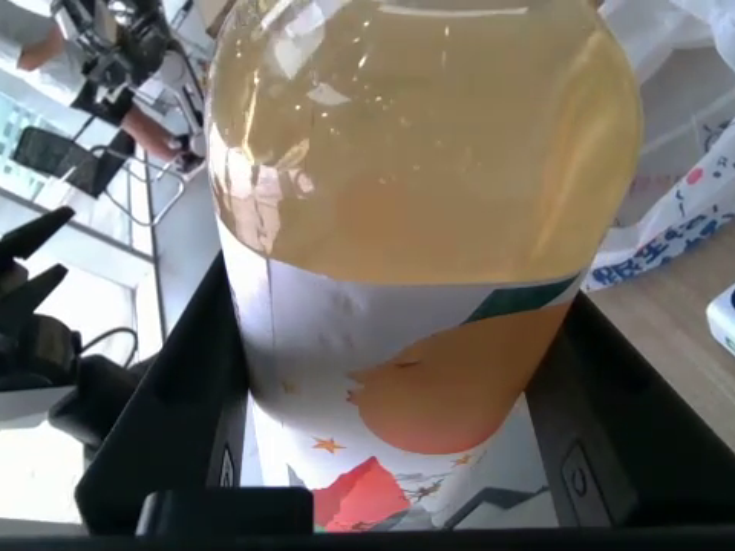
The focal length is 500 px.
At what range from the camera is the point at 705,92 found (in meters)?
0.442

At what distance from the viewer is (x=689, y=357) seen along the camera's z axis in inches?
15.22

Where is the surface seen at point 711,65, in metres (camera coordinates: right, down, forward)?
(0.281, -0.173, 0.429)

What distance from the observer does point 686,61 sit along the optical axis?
0.433m

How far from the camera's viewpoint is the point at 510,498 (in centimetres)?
41.2

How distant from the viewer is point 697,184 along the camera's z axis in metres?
0.345

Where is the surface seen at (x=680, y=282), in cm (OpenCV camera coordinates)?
(24.6, 0.5, 41.1)

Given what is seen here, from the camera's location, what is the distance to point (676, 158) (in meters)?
0.450

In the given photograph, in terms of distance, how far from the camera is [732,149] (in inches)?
13.36

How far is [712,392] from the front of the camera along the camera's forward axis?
369mm

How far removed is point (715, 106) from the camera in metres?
0.447
